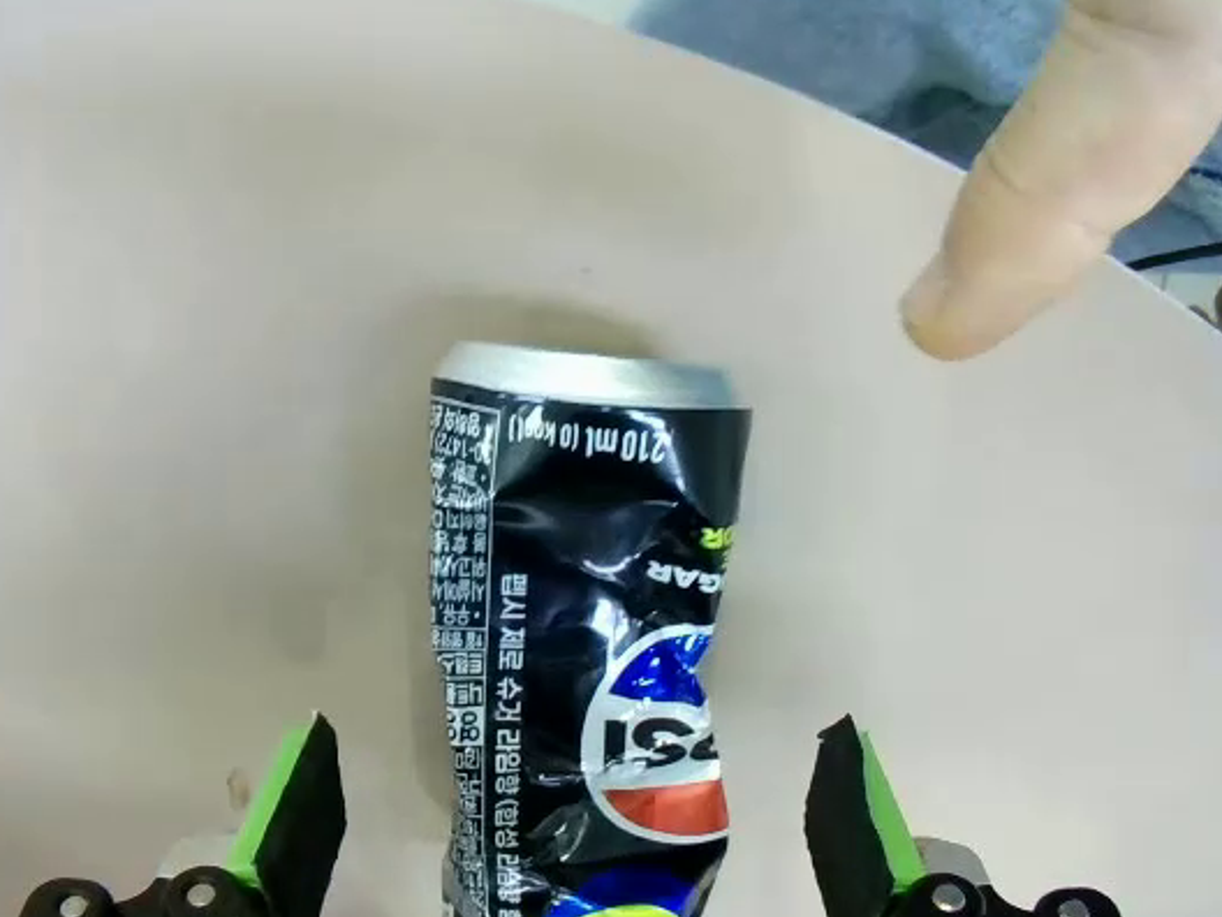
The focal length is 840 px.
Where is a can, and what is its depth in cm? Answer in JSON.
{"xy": [586, 473], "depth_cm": 11.5}
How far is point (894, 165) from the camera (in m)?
0.154
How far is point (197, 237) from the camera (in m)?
0.138
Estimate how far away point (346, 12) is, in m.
0.131
